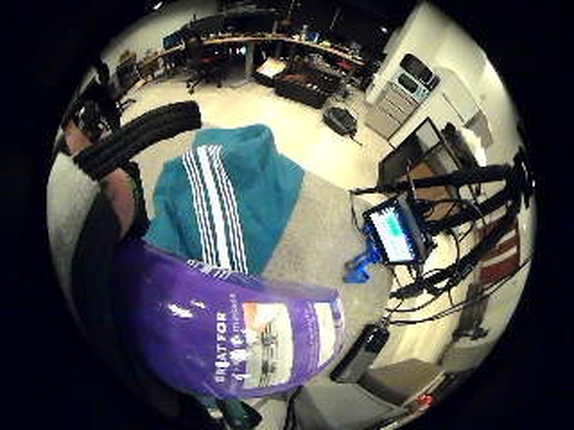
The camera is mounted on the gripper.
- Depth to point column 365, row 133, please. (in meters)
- 1.244 metres
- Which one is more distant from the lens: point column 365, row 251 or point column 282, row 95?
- point column 282, row 95
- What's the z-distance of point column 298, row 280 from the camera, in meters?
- 0.215 metres
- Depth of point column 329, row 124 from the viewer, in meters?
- 1.139 metres
